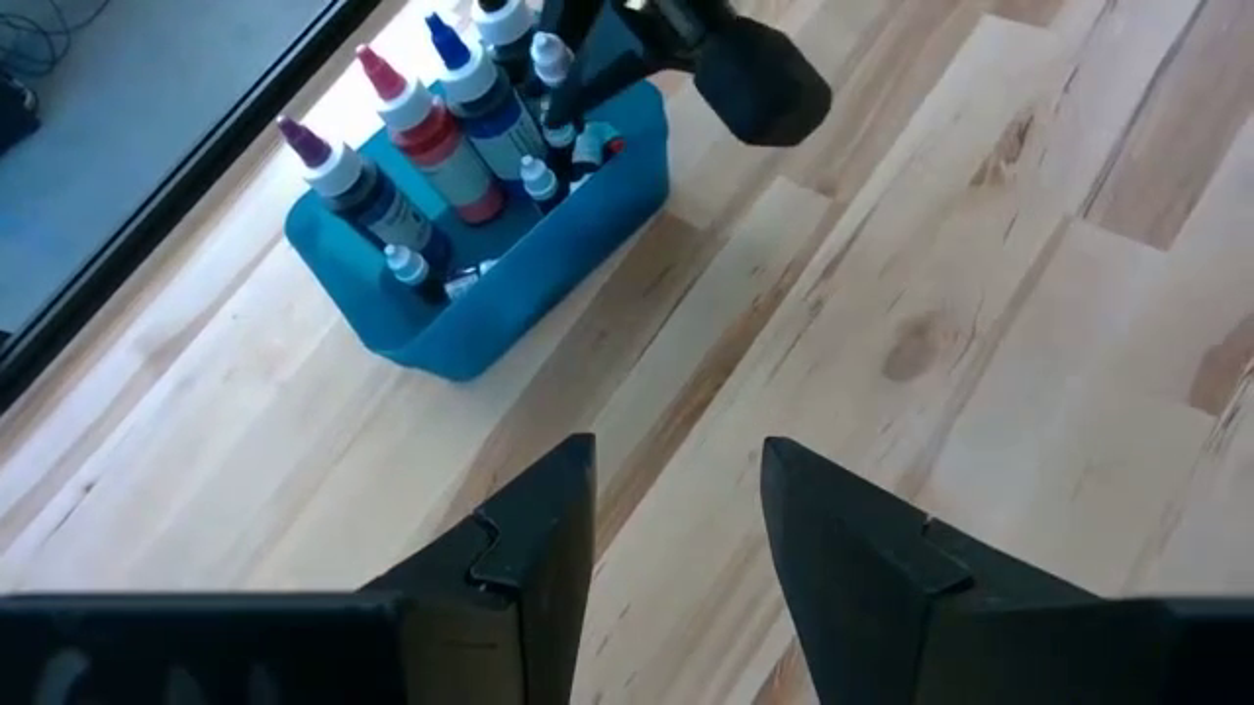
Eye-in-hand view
[request] What should the robot do to move the white cap seen at column 551, row 51 to where the small red bottle seen at column 428, row 140 is? Give the distances along the camera's left/right, up/down and forward/back. [inches] Round it. Positive means left and down and forward.
[reply] [+3, +1, +1]
[request] Is the small red bottle seen at column 428, row 140 too wide for a 2.7 in grip? True or false?
[reply] False
